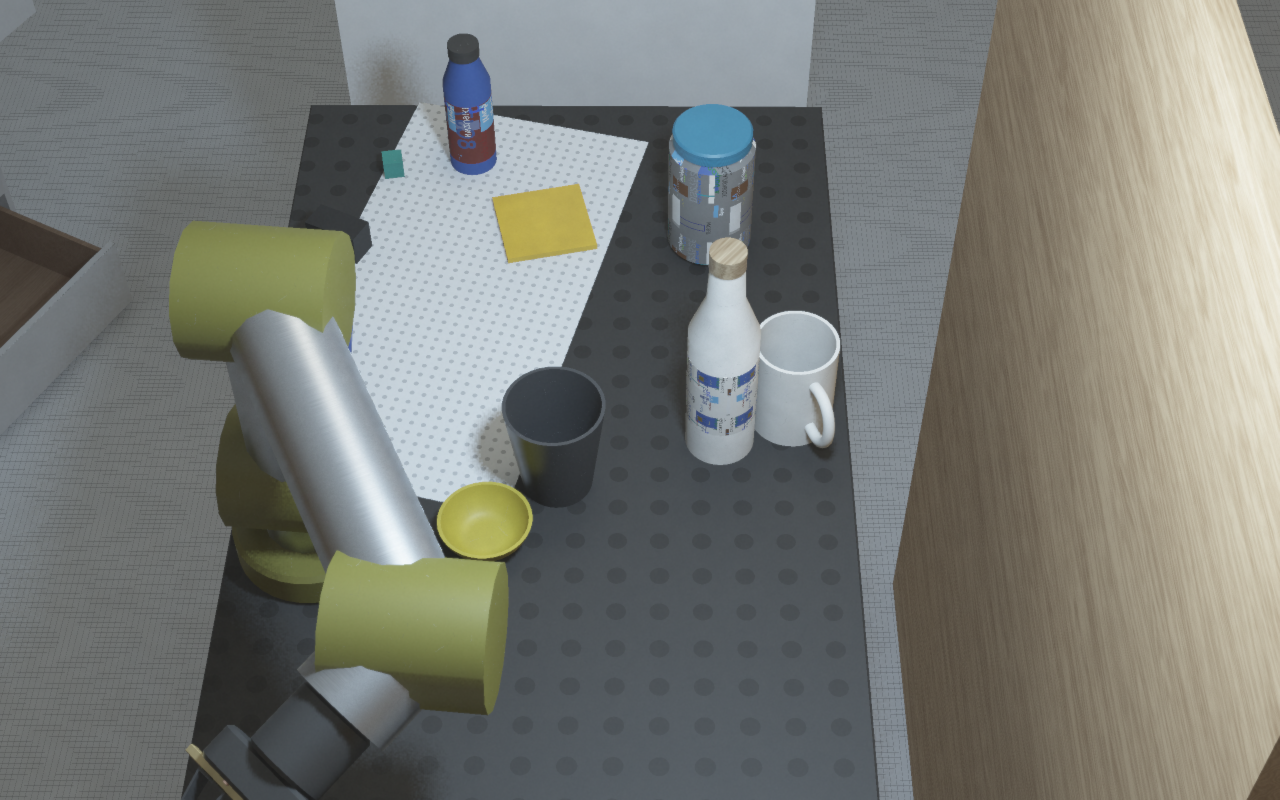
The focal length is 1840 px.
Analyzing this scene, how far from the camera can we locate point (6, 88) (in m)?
3.258

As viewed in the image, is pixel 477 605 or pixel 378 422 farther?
pixel 378 422

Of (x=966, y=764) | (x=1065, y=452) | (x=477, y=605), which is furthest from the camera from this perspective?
(x=966, y=764)

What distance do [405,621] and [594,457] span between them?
39.4cm

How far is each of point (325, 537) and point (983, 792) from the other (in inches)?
35.50

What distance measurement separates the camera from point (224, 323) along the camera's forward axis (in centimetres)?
128.4

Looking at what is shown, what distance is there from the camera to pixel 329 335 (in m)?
1.283

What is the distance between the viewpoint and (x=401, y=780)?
4.587 ft

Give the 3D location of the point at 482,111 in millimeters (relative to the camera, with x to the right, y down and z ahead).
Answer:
(-151, -277, 1774)

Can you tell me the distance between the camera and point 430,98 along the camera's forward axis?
7.244 feet

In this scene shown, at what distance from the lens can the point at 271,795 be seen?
3.827 ft

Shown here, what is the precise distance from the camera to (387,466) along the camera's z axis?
123.8cm

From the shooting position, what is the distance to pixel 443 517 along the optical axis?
5.014 feet

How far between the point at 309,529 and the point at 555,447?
294 mm

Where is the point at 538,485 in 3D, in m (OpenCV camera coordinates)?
(-0.085, 0.071, 1.539)

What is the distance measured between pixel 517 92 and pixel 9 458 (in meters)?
1.043

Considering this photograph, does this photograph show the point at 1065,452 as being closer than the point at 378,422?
No
